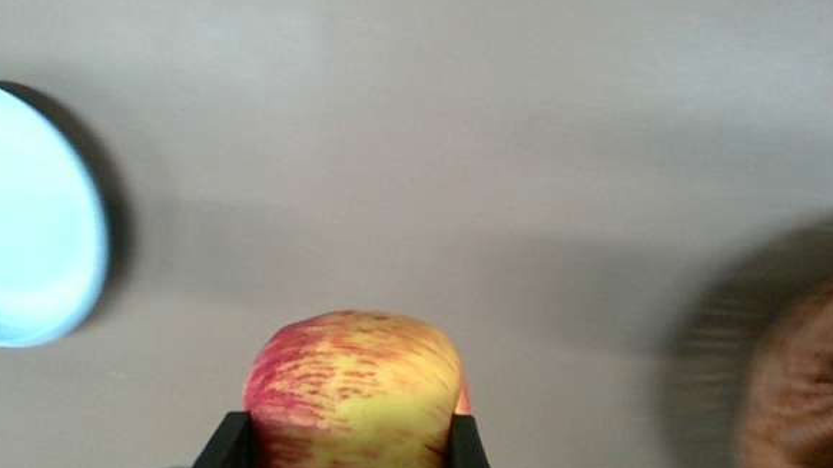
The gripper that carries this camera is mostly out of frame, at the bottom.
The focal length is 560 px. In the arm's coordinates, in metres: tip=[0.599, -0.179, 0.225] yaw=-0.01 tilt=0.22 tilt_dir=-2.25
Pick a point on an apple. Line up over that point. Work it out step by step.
Apple: pixel (354, 455)
Where the gripper would land: (348, 461)
Error right in the image: about 0.007 m
Error up in the image: about 0.022 m
Image right, in the arm's axes = (cos(yaw), sin(yaw)) = (cos(-0.01), sin(-0.01)) = (1.000, -0.010)
Image up, in the arm's axes = (-sin(yaw), cos(yaw)) = (0.010, 1.000)
Move = error right * image right + error up * image up = 0.007 * (1.000, -0.010) + 0.022 * (0.010, 1.000) = (0.007, 0.022) m
New position = tip + move = (0.599, -0.179) + (0.007, 0.022) = (0.606, -0.157) m
Length of the move = sqrt(0.007^2 + 0.022^2) = 0.023 m
Lined up before the move (within 0.02 m)? 0.023 >= 0.02, so no
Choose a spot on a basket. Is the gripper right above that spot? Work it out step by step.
Basket: pixel (795, 452)
Where the gripper would land: (348, 461)
Error right in the image: about 0.245 m
Error up in the image: about -0.116 m
Image right, in the arm's axes = (cos(yaw), sin(yaw)) = (cos(-0.01), sin(-0.01)) = (1.000, -0.010)
Image up, in the arm's axes = (-sin(yaw), cos(yaw)) = (0.010, 1.000)
Move = error right * image right + error up * image up = 0.245 * (1.000, -0.010) + (-0.116) * (0.010, 1.000) = (0.244, -0.118) m
New position = tip + move = (0.599, -0.179) + (0.244, -0.118) = (0.843, -0.297) m
Length of the move = sqrt(0.244^2 + (-0.118)^2) = 0.271 m
Lined up (within 0.02 m)? 0.271 >= 0.02, so no
